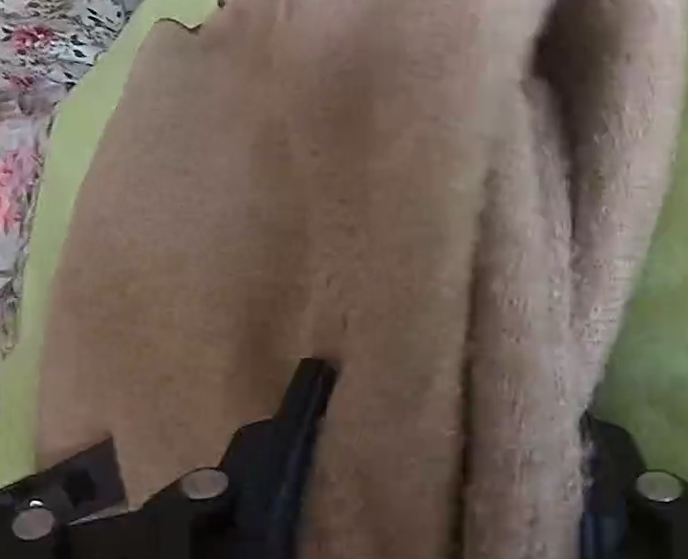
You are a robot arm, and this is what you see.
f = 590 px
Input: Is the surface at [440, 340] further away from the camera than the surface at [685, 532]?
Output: Yes
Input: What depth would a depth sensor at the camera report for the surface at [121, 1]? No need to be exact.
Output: 46 cm
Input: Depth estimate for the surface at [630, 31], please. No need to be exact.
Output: 9 cm
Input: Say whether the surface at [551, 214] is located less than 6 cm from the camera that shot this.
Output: No
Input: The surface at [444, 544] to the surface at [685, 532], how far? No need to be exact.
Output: 3 cm
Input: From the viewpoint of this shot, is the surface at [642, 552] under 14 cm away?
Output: Yes
